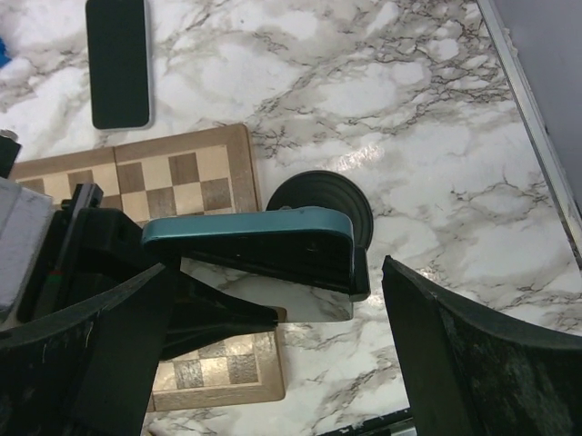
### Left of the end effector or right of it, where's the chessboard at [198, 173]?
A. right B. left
B. left

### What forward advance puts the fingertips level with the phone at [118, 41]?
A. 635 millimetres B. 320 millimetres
B. 320 millimetres

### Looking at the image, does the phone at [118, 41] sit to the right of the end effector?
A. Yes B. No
B. No

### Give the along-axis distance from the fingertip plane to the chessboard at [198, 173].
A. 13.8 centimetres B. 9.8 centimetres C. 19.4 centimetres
C. 19.4 centimetres

